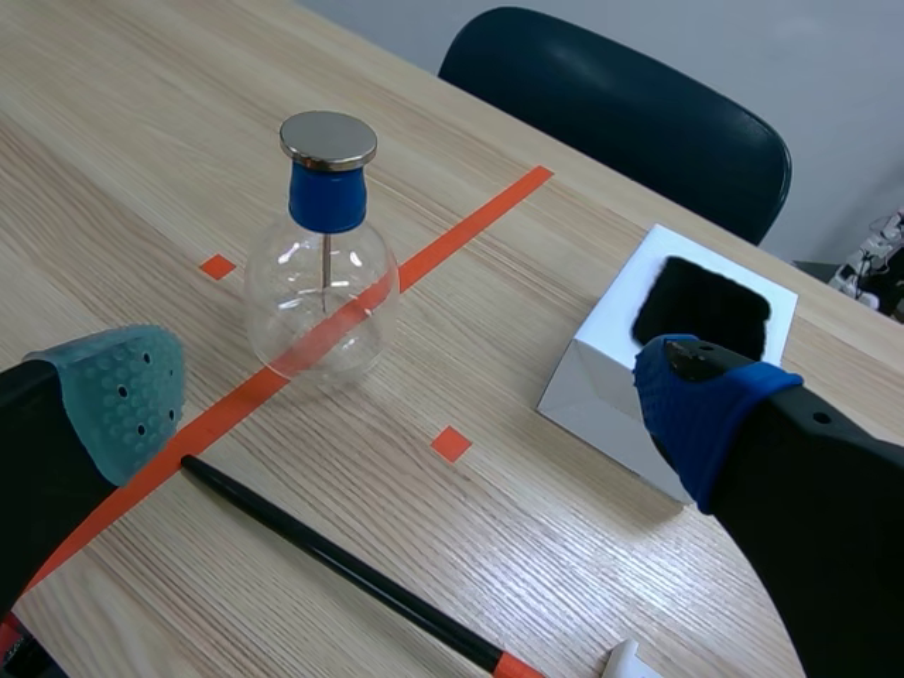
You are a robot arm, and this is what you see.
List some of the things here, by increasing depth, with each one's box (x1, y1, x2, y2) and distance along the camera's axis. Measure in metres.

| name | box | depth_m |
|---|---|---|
| black stick | [181, 456, 506, 674] | 0.253 |
| clear glass bottle | [244, 112, 398, 384] | 0.298 |
| white box | [538, 225, 797, 503] | 0.339 |
| dark chair | [439, 7, 791, 244] | 0.618 |

